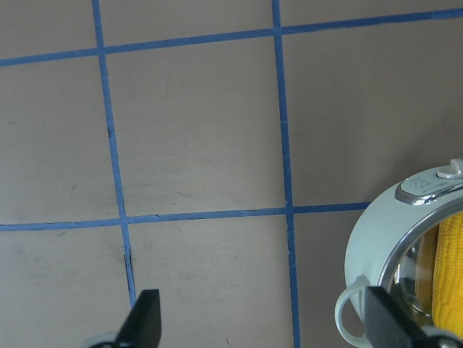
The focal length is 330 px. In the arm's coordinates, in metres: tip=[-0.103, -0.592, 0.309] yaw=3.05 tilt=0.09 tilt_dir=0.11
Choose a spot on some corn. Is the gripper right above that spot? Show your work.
Corn: pixel (447, 283)
Going straight down, the gripper lands at: (262, 189)
Gap right in the picture ≈ 0.208 m
Gap up in the picture ≈ -0.092 m
Picture right, in the arm's axes = (cos(yaw), sin(yaw)) = (cos(3.05), sin(3.05)) = (-0.996, 0.091)
Picture up, in the arm's axes = (-sin(yaw), cos(yaw)) = (-0.091, -0.996)
Move = gap right × picture right + gap up × picture up = 0.208 × (-0.996, 0.091) + (-0.092) × (-0.091, -0.996) = (-0.199, 0.111) m
Target = tip + move = (-0.103, -0.592) + (-0.199, 0.111) = (-0.302, -0.481) m
Distance to move = √((-0.199)² + 0.111²) = 0.228 m
Lined up (within 0.02 m)? 0.228 ≥ 0.02, so no
